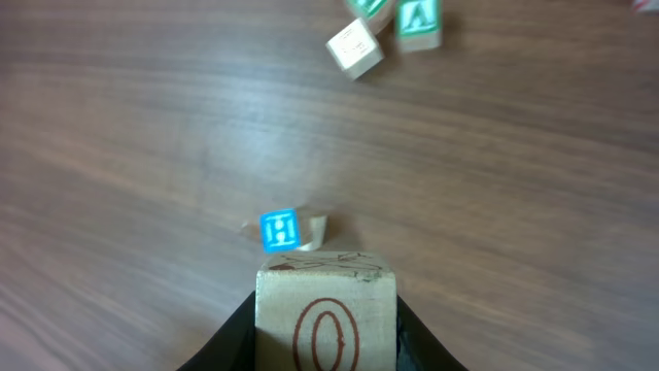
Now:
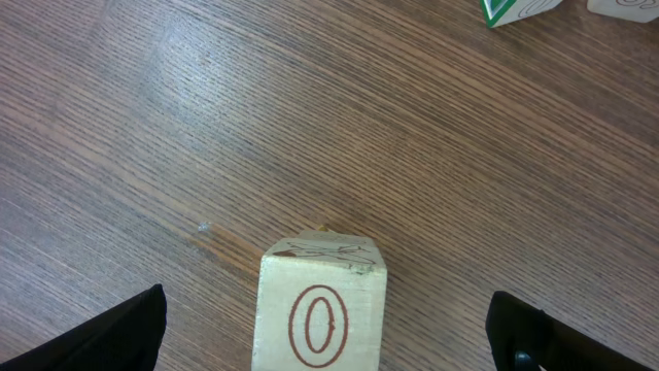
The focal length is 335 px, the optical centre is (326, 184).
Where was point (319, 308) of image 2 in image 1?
moved
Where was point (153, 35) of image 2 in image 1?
[201, 136]
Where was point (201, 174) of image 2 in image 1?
[237, 197]
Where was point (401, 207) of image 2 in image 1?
[335, 187]
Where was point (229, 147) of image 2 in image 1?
[247, 180]
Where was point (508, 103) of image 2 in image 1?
[377, 114]
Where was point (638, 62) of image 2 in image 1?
[443, 66]
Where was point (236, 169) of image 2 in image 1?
[252, 190]
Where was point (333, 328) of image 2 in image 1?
moved
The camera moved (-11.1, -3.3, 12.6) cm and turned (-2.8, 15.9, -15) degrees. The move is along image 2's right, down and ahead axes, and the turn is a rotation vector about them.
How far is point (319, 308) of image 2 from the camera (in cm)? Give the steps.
Same point in image 1: it moved, so can't triangulate
Estimated depth ≈ 8.0 cm
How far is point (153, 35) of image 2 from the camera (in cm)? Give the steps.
Same point in image 1: (201, 136)
Lens distortion: small
With the camera's turn undone = (201, 136) rotated by (2.8, -15.9, 15) degrees = (102, 61)
Shift in x = 102 - 153 = -51 px
Pixels from centre = 102 - 326 = -224 px
Depth = (focal length · move right - pixels from centre · move ahead) / shift = (335 · (-11.1) - (-224) · 12.6) / (-51) = (-3718.5 - (-2822.4)) / (-51) = -896.1 / (-51) = 17.6 cm
